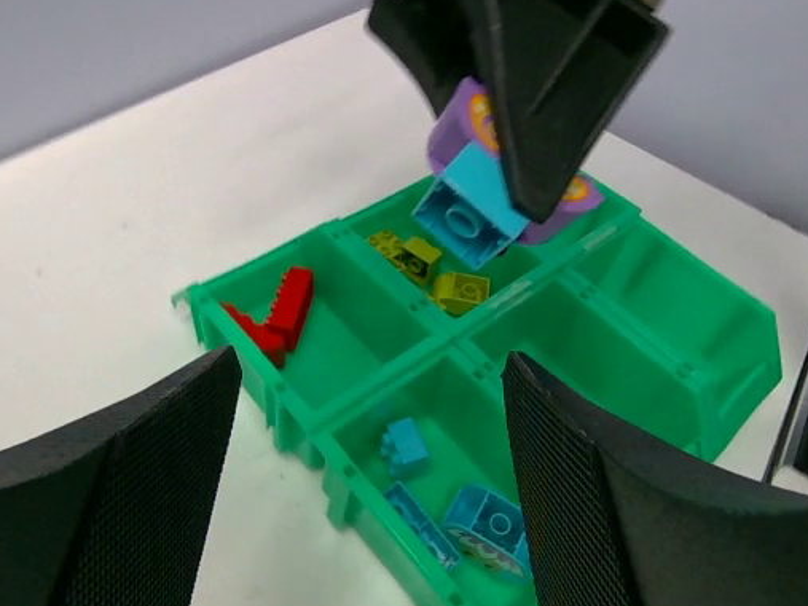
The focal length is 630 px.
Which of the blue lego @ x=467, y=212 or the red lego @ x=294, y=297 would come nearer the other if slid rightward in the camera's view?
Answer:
the red lego
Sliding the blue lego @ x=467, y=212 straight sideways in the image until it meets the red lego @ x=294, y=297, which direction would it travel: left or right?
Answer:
left
